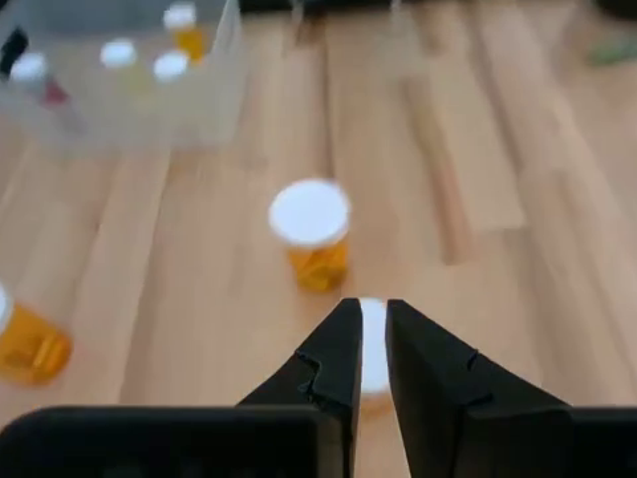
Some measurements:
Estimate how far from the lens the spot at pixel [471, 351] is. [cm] Its depth is about 8 cm.
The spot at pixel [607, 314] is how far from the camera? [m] About 0.26 m.
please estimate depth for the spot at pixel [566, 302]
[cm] It's roughly 27 cm from the lens.
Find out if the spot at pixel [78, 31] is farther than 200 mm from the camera Yes.
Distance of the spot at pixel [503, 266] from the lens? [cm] That's 29 cm.
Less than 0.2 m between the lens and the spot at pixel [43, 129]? No.
